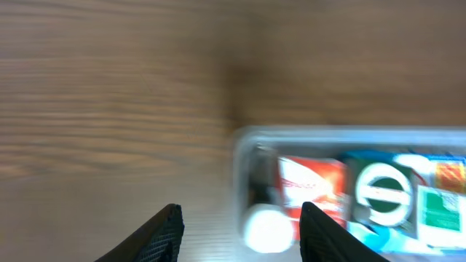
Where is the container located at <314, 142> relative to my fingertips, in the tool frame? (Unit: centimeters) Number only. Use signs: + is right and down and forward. +9.7, +6.4, +17.9
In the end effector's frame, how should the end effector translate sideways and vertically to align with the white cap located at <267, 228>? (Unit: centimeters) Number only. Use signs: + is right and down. +3.4, +12.0
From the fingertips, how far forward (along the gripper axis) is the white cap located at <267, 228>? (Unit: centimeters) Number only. 10.0
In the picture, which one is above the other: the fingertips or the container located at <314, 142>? the container located at <314, 142>
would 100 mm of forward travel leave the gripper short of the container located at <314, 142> yes
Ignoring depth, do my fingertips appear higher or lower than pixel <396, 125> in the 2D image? lower
